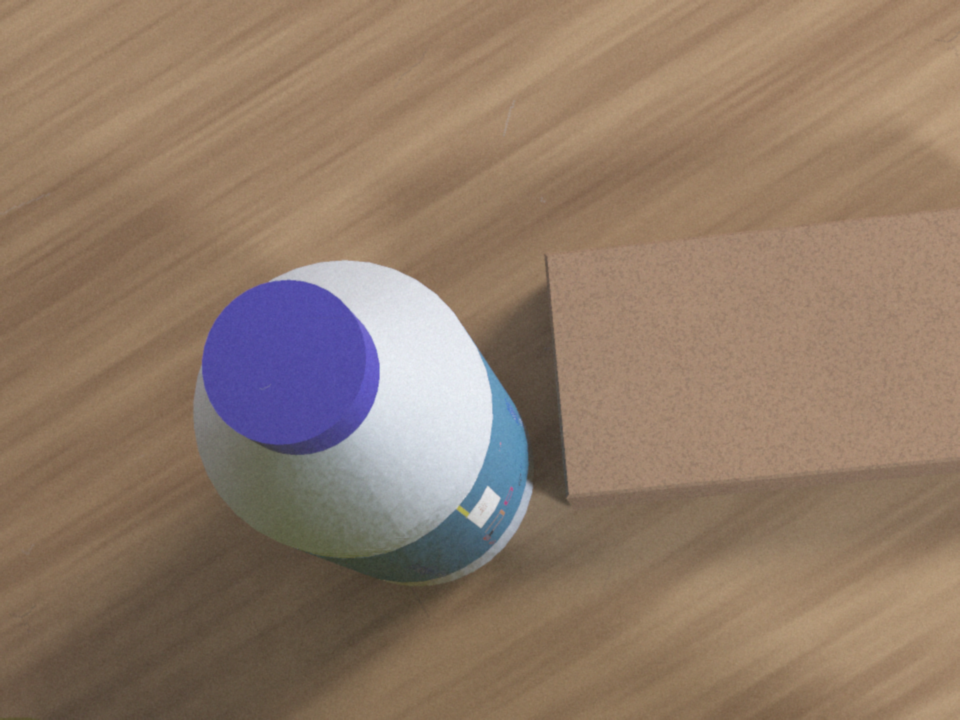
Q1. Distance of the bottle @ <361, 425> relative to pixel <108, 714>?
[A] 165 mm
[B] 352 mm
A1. [A]

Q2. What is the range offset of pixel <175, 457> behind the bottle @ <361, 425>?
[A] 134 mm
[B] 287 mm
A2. [A]

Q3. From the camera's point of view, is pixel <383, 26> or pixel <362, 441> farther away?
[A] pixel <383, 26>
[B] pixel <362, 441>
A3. [A]

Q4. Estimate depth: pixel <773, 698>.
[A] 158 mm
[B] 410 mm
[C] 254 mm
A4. [B]

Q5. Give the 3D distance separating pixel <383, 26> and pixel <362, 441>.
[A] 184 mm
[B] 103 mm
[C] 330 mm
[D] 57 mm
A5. [A]

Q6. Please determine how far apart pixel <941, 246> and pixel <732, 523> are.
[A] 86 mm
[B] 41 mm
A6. [A]

